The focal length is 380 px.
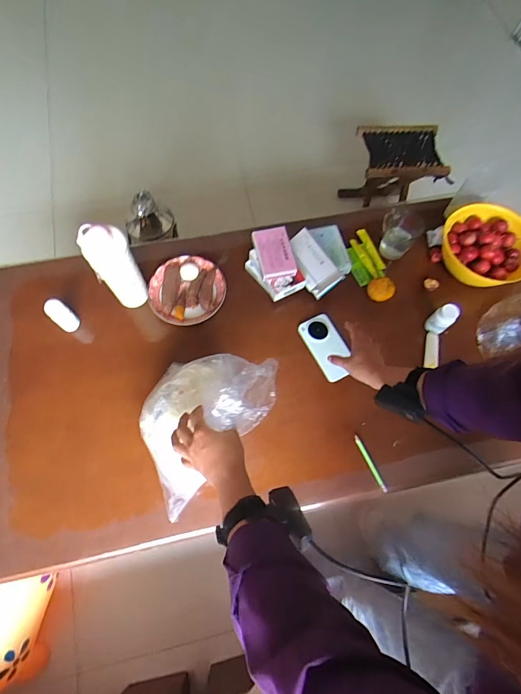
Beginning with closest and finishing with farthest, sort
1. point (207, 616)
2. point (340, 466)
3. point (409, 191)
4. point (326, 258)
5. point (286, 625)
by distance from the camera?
point (286, 625)
point (340, 466)
point (326, 258)
point (207, 616)
point (409, 191)

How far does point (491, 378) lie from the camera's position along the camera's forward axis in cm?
47.0

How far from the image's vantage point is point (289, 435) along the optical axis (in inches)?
28.72

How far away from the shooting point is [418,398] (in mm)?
499

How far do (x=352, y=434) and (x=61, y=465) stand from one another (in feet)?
1.81

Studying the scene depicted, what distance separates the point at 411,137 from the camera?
104.2 centimetres

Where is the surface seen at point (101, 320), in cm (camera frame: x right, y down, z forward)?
(-34.3, -5.7, 83.0)

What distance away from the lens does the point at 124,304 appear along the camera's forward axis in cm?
81.0

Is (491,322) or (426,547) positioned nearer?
(426,547)

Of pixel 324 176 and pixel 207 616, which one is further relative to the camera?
pixel 324 176

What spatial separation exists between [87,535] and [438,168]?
1173 millimetres

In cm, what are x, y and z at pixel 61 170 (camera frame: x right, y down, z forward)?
(-76.7, -68.1, 148.1)

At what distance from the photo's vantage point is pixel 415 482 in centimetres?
69.2

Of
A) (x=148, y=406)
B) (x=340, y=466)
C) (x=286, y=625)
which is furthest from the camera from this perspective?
(x=340, y=466)

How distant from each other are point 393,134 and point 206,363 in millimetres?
854

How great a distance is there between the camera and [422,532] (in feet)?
2.22

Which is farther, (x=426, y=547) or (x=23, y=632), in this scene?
(x=23, y=632)

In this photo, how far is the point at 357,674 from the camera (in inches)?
9.03

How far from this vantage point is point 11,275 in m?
0.84

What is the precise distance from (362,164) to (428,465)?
1203 millimetres

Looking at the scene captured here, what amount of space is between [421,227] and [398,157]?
374mm

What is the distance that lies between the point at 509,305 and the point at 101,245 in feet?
2.54

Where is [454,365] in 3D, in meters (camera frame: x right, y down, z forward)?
(0.249, 0.024, 0.493)
